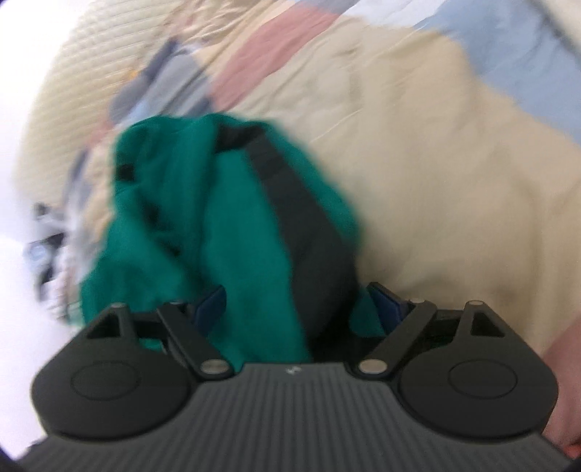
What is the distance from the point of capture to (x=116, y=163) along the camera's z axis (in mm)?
313

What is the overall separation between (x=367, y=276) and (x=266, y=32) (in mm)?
456

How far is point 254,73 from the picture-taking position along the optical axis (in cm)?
35.4

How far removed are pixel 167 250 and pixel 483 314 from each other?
26.1 cm

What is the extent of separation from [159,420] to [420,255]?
0.14 meters

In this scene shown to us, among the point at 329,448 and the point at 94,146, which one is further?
the point at 94,146

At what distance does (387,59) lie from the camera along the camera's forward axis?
0.19 m

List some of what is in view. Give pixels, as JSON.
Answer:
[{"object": "green garment", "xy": [225, 225]}, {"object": "dark band", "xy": [301, 232]}]

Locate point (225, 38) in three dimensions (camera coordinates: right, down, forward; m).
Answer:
(-0.164, -0.435, 0.505)

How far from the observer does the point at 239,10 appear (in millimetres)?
499

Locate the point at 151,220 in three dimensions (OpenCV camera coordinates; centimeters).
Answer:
(-16.2, -0.5, 27.5)

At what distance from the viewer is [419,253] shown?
136 millimetres

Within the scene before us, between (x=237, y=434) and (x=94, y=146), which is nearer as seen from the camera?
(x=237, y=434)

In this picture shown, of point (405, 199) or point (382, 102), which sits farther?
point (382, 102)

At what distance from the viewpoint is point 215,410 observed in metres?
0.04

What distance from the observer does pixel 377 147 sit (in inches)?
6.91

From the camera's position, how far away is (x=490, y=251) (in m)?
0.11

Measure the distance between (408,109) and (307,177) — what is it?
90 millimetres
